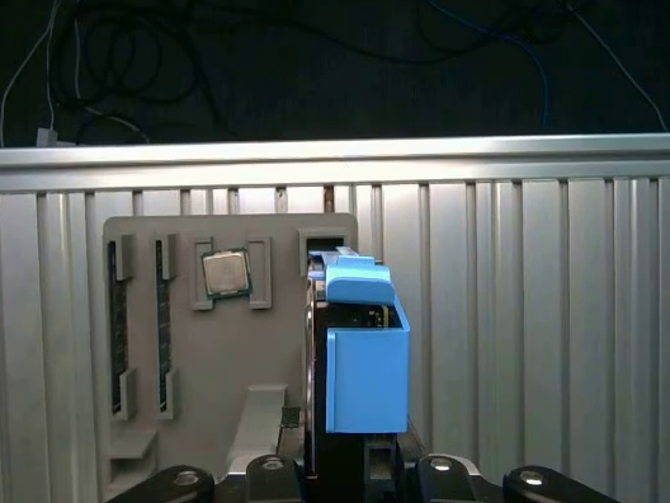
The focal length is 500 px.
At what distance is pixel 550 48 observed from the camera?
1.267 metres

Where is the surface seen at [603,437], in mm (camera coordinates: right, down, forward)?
(233, 161, 444)

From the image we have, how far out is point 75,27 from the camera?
118.8 cm

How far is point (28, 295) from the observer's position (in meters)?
0.408

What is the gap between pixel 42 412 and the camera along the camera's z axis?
0.415 m

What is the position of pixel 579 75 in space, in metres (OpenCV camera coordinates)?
(0.622, -0.448, 1.277)

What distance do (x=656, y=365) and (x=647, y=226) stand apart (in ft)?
0.396

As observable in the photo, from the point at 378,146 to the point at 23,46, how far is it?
1189 millimetres

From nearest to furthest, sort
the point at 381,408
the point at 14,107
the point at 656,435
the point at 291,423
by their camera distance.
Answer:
the point at 381,408, the point at 291,423, the point at 656,435, the point at 14,107

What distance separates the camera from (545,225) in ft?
1.414

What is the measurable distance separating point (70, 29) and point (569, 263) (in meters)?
1.265

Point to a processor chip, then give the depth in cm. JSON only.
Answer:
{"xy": [226, 269], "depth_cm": 39.7}

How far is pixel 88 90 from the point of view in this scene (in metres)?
1.196

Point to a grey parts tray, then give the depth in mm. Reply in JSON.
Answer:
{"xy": [231, 356], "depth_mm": 412}

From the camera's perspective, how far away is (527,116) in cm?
127.3

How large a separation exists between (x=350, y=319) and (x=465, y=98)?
1.248 meters

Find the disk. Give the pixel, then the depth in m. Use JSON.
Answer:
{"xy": [366, 363], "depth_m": 0.114}

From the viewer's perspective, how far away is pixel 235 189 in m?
0.416

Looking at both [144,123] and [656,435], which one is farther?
[144,123]

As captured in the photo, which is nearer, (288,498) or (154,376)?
(288,498)
